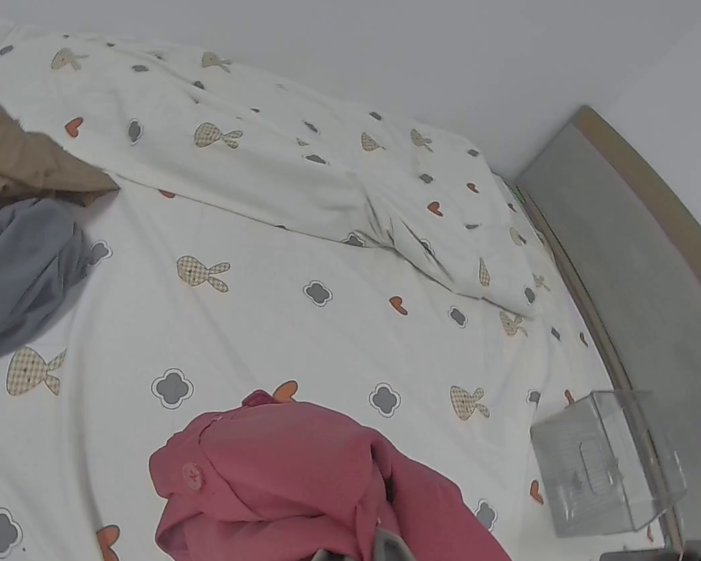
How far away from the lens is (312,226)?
62.2 cm

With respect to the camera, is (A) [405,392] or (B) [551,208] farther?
(B) [551,208]

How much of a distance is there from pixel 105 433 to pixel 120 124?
0.559m

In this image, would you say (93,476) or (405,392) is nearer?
(93,476)

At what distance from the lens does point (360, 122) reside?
0.867 meters

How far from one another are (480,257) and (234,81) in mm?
702

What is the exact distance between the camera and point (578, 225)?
103.4 centimetres

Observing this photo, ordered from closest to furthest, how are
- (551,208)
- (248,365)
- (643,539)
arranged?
(248,365), (643,539), (551,208)

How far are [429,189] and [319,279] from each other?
1.423 ft

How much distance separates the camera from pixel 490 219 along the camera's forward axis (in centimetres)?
83.8

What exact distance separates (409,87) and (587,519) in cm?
113.7

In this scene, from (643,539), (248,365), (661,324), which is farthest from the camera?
(661,324)

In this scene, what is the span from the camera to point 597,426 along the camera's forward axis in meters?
0.416

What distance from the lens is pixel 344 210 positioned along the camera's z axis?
2.071 feet

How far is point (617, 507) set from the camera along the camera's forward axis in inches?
13.54

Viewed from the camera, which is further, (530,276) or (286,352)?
(530,276)

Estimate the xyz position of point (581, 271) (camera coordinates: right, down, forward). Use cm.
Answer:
(73.7, -5.4, 99.6)

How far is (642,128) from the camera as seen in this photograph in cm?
98.1

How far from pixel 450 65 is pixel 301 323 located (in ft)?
3.016

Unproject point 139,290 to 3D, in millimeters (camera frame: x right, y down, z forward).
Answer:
(-277, 4, 420)

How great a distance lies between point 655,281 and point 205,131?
43.97 inches

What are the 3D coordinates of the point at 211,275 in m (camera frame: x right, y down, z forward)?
(-0.200, -0.011, 0.487)

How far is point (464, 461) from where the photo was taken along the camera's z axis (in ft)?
1.471
